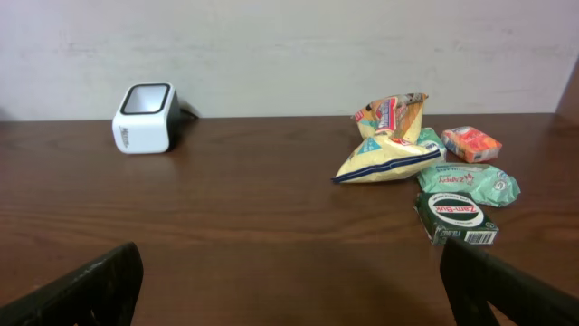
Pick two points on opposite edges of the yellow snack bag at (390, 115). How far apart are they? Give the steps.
True size ~ 10.9 cm
Edges: (357, 113), (421, 117)
Apparent size = sqrt((421 - 357)**2 + (117 - 113)**2) = 64 px
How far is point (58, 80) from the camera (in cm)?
58.3
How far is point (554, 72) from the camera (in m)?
0.58
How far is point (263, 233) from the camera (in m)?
0.33
